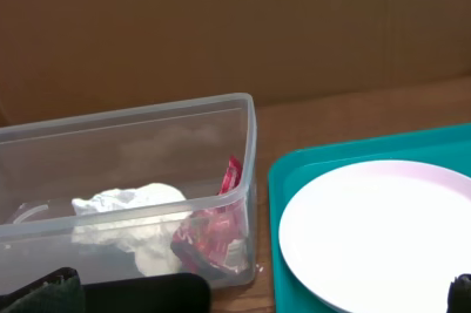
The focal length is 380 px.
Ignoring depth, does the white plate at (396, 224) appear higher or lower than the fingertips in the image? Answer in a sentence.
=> The white plate at (396, 224) is higher in the image.
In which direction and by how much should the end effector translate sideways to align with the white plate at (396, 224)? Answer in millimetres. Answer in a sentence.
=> I need to move sideways to line up with the white plate at (396, 224), and the move is 112 millimetres to the right.
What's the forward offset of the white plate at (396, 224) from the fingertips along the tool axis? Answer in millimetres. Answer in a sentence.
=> The along-axis distance from the fingertips to the white plate at (396, 224) works out to 201 millimetres.
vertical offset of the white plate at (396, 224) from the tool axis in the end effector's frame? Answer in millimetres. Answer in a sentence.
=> The up/down offset of the white plate at (396, 224) from the tool axis, in gripper coordinates, is 129 millimetres down.
